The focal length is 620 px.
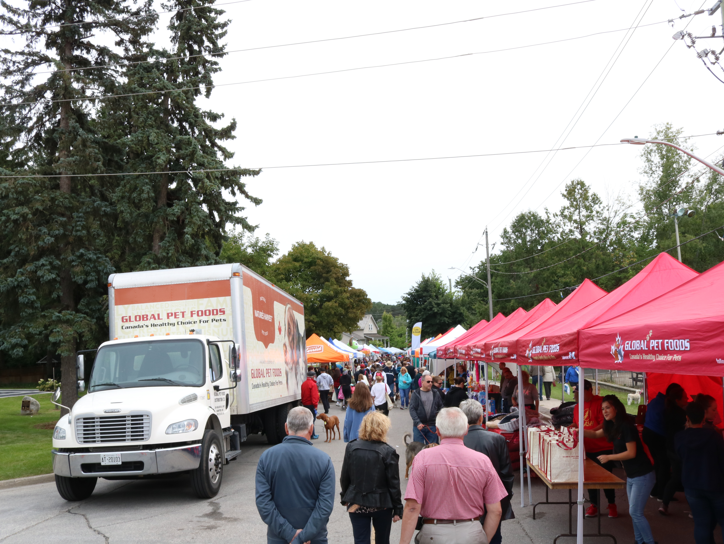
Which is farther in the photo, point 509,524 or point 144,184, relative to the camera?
point 144,184

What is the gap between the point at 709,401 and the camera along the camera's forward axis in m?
6.72

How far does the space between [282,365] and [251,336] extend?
3265 millimetres

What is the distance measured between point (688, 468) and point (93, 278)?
20.1 meters

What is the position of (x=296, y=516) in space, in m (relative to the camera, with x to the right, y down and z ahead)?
(-0.46, 1.71, 4.37)

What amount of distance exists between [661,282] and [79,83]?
20269mm

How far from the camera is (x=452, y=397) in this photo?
12.1 m

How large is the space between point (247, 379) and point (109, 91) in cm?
1613

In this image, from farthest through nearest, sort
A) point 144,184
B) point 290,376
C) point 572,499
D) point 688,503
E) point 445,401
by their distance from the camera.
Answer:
point 144,184 → point 290,376 → point 445,401 → point 572,499 → point 688,503

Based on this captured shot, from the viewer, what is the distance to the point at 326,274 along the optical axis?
194ft

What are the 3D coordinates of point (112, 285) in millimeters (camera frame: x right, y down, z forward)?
(-4672, 248, 11680)

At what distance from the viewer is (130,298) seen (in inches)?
459

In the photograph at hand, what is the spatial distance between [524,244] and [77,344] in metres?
59.8

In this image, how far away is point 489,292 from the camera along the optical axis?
4616 cm

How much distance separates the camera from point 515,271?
235 ft

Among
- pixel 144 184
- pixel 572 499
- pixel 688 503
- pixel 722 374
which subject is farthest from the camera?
pixel 144 184

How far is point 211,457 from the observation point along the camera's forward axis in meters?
9.80

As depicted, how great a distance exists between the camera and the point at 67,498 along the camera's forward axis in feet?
31.7

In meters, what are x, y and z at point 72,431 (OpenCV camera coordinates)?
(-4.26, 2.34, 9.20)

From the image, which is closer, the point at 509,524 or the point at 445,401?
the point at 509,524

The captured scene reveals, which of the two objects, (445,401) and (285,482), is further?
(445,401)

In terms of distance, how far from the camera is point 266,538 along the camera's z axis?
7.46 m

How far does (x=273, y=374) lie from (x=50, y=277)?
35.4 feet
